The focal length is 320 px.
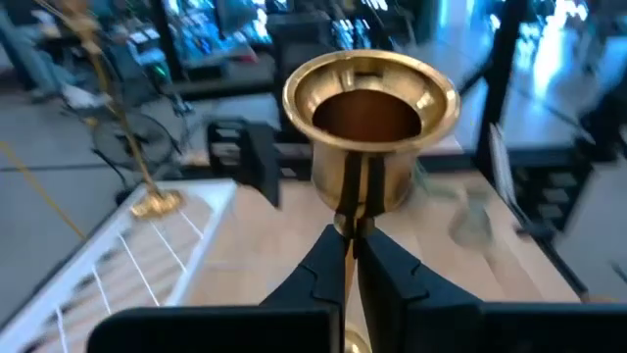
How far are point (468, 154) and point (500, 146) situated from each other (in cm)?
10.0

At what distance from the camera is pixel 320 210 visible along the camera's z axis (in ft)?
2.041

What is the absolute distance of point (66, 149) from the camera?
10.131 feet

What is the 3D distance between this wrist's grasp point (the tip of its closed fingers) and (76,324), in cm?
28.9

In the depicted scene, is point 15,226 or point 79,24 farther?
point 15,226

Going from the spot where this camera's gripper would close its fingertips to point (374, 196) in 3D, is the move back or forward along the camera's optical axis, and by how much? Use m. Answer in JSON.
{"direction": "back", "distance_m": 0.024}

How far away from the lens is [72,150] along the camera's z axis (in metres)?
3.055

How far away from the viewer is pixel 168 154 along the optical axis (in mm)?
2442

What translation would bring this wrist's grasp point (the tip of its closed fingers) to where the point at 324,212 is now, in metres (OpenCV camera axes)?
(0.007, 0.044, 0.506)

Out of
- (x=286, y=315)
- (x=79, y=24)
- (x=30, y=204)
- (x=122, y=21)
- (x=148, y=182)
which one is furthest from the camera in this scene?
(x=122, y=21)

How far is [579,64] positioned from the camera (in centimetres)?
398.4

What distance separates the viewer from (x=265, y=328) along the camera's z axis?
0.115ft

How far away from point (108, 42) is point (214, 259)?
462.2 centimetres

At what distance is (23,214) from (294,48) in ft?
9.213

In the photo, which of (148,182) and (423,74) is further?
(148,182)

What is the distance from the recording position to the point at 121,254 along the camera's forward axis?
341mm

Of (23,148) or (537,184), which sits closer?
(537,184)

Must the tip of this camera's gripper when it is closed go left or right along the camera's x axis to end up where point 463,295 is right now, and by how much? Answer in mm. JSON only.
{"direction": "right", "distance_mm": 18}

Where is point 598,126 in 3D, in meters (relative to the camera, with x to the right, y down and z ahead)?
(0.584, -0.109, 0.650)

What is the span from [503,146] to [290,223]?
0.450 m

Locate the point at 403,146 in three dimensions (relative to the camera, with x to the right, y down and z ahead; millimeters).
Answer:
(21, -8, 77)

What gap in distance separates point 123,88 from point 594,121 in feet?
15.283

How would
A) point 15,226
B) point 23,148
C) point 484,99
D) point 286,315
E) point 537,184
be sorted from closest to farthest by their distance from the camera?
point 286,315 → point 484,99 → point 537,184 → point 15,226 → point 23,148

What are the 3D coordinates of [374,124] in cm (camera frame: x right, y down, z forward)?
(1.9, -1.8, 10.2)

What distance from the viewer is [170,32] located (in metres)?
0.938

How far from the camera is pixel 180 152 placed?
2795mm

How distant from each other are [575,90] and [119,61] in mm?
5436
